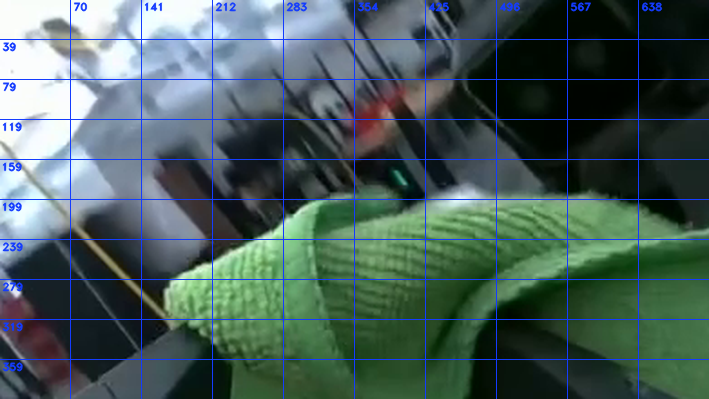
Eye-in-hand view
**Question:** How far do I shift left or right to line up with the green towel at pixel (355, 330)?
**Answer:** The arm's lateral step to align the jaws with the green towel at pixel (355, 330) is 0.1 in to the left.

